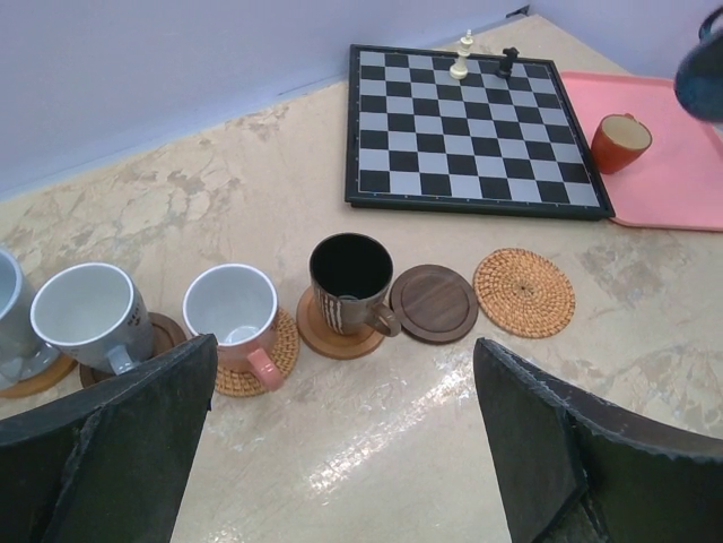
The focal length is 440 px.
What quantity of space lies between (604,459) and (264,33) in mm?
620

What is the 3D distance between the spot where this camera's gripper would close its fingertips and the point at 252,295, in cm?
22.9

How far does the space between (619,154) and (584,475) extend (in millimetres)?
559

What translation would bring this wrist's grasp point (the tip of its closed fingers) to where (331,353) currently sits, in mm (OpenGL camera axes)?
(-26, -47, -256)

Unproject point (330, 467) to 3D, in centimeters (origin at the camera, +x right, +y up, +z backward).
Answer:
(-3.1, -15.6, -35.6)

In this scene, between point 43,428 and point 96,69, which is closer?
point 43,428

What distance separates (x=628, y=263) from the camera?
19.64 inches

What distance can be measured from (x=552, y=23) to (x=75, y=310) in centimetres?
88.4

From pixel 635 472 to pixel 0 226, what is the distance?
58.4cm

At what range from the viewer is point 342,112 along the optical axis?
0.601 metres

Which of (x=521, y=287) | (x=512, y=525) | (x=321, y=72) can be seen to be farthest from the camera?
(x=321, y=72)

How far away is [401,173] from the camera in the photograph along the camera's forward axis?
51.7 centimetres

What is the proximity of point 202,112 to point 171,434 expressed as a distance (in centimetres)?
55.8

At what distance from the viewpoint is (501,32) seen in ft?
2.477

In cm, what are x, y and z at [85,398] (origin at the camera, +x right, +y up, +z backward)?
(-5.8, -2.5, -9.0)

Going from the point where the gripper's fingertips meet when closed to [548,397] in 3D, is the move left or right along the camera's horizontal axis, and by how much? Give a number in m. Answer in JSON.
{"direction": "right", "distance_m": 0.046}

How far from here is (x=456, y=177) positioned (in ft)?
1.708

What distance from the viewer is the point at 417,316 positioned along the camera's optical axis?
432 millimetres

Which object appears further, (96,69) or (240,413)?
(96,69)

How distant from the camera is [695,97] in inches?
16.12

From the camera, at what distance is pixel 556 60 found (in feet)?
2.363

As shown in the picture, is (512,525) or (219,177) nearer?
(512,525)

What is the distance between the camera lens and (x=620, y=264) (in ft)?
1.630

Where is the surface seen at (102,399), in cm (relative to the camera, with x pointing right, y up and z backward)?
(-5.4, -2.5, -8.8)

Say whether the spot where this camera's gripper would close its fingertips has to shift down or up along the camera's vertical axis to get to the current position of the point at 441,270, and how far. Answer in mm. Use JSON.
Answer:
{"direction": "up", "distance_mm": 29}

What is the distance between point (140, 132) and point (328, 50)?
0.938ft

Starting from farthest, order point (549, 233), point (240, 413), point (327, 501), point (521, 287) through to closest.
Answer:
point (549, 233), point (521, 287), point (240, 413), point (327, 501)
